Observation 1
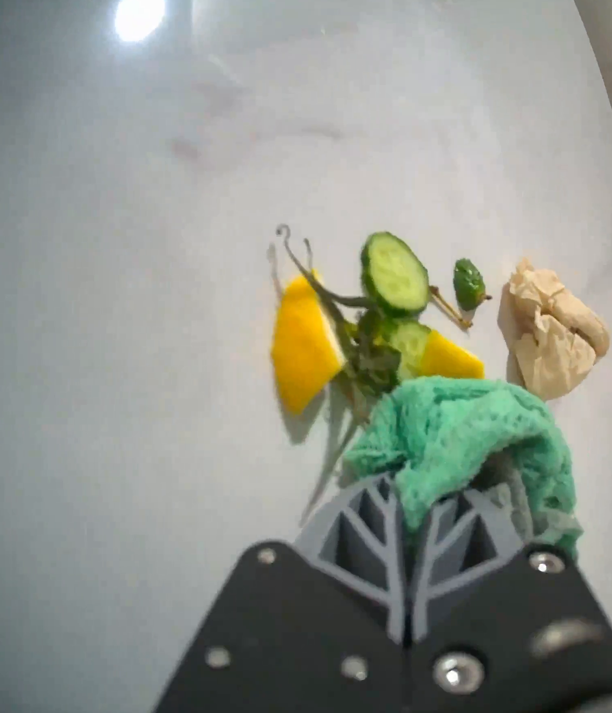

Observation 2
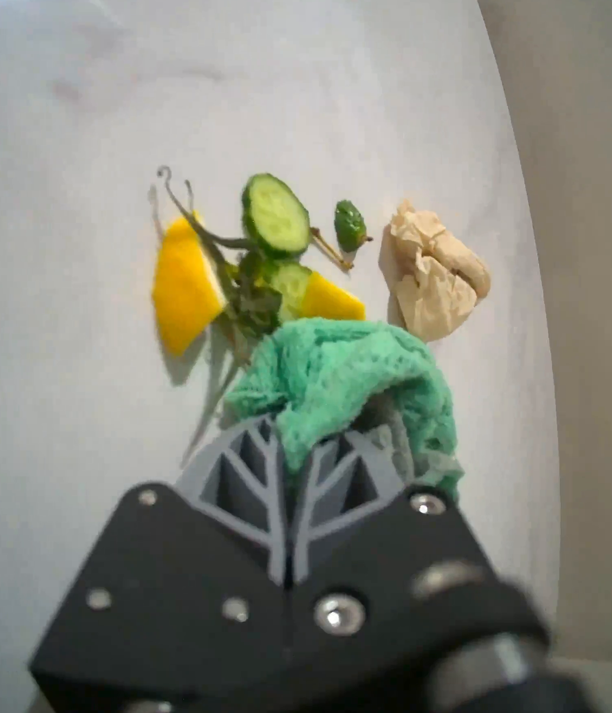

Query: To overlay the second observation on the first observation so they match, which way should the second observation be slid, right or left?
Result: right
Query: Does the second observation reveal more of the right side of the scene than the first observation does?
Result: yes
